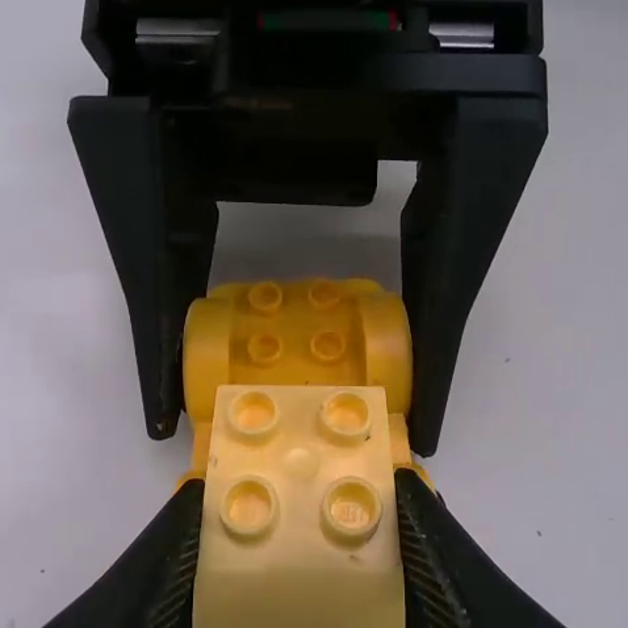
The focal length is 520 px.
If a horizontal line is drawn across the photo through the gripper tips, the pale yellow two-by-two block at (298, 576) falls below it.
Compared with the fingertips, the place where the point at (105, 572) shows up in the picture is lower.
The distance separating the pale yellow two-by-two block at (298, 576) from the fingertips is 1.8 cm.
